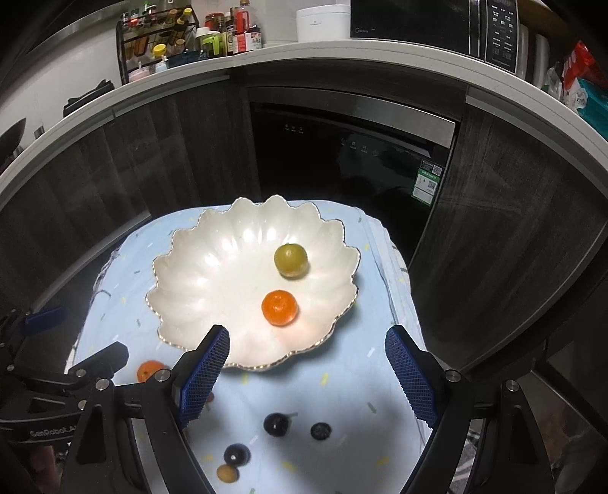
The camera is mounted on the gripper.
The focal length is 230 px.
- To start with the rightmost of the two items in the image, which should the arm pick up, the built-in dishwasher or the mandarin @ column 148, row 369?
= the built-in dishwasher
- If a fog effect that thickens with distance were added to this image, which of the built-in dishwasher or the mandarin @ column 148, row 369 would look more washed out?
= the built-in dishwasher
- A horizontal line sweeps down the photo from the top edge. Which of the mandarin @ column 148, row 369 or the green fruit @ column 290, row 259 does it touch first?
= the green fruit
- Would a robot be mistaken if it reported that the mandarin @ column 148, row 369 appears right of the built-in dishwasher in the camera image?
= yes
